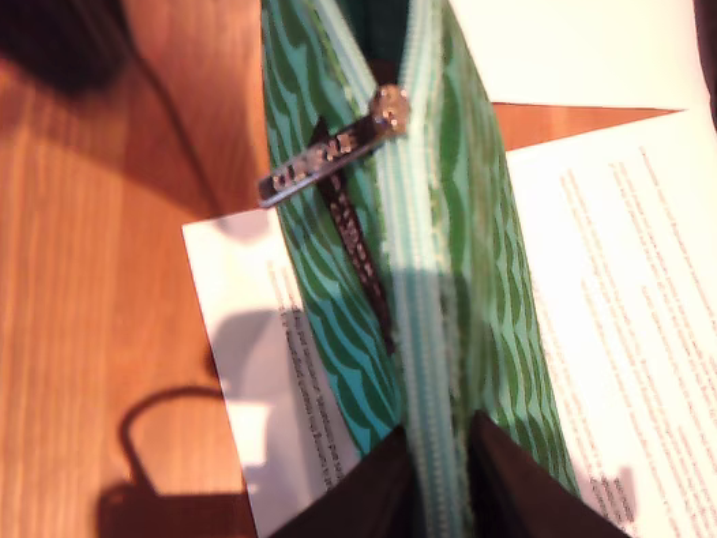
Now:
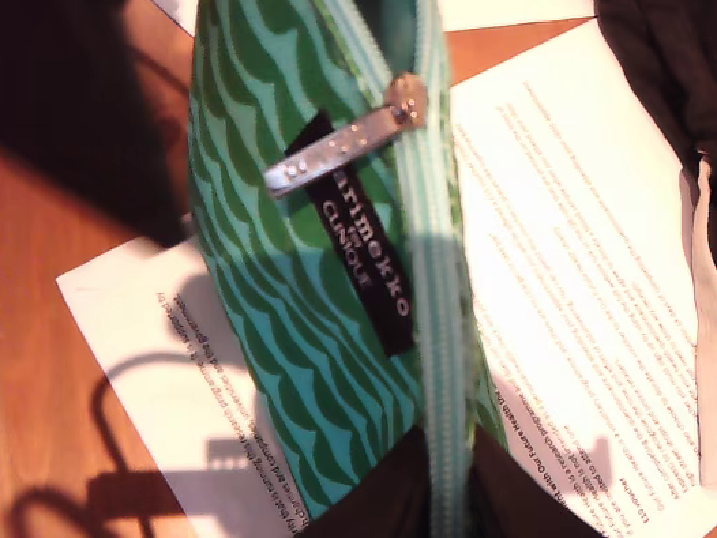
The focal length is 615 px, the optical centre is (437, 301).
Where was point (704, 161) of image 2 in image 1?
out of view
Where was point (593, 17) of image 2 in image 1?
[708, 110]
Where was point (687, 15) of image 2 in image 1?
out of view
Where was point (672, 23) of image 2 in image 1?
out of view
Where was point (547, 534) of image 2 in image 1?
on the gripper
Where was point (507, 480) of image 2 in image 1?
on the gripper
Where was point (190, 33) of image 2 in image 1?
hidden
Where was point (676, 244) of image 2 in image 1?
out of view
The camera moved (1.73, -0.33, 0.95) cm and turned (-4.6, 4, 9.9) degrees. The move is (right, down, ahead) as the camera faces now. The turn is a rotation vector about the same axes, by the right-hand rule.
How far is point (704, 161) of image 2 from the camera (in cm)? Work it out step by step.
Match in image 1: out of view, so can't triangulate
Depth ≈ 25.9 cm
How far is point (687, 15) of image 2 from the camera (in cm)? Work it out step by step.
Match in image 1: out of view, so can't triangulate
Depth ≈ 27.5 cm
